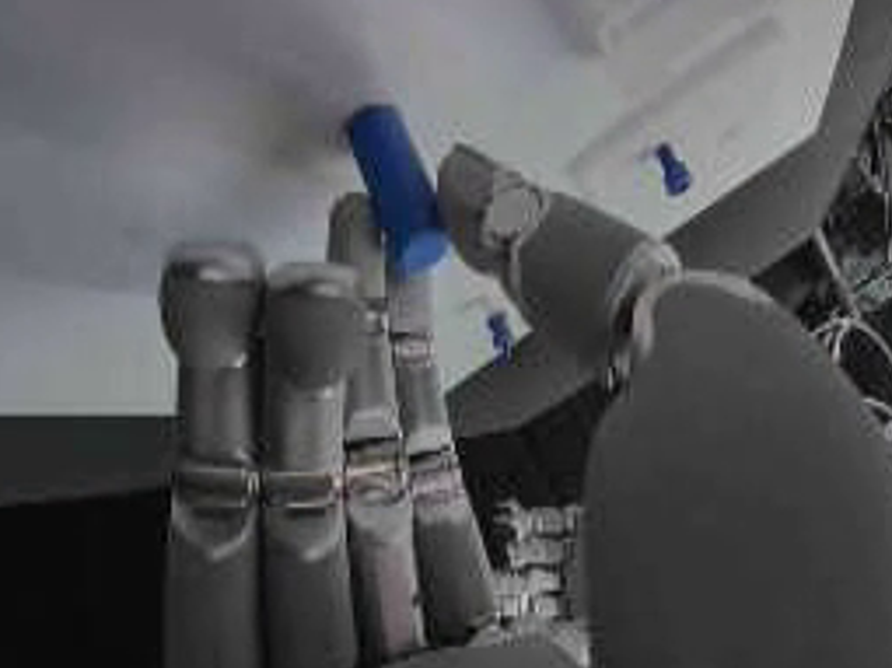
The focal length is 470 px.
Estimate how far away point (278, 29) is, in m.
0.097
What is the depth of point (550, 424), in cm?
166.9
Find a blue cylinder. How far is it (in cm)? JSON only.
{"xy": [407, 211], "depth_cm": 12.2}
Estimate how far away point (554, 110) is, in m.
0.170
